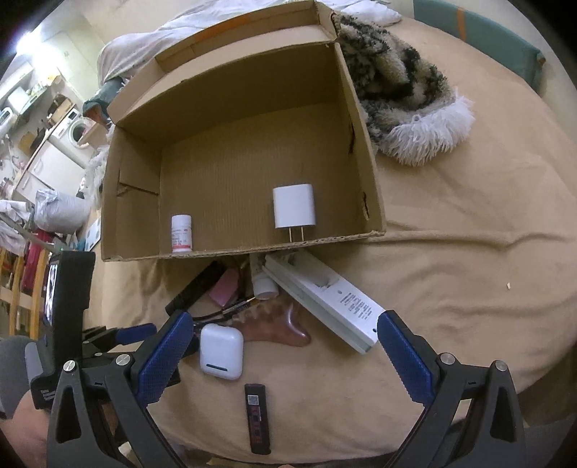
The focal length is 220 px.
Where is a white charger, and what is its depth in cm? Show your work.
Location: (294, 211)
Edge pixels: (274, 215), (314, 211)
Size in the image = √((314 − 274)² + (215 − 211)²) = 40 px
Physical size ≈ 4.1 cm
Distance from the camera = focal length × physical size ÷ size in the image = 220 × 4.1 ÷ 40 = 22.5 cm
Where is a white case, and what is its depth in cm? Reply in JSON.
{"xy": [221, 351], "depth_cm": 18.2}
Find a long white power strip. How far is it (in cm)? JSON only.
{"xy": [325, 299], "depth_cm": 17.2}
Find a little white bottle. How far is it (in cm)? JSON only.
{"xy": [181, 233], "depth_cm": 25.1}
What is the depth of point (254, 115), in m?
0.25
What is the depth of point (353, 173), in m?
0.22
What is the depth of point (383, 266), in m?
0.20
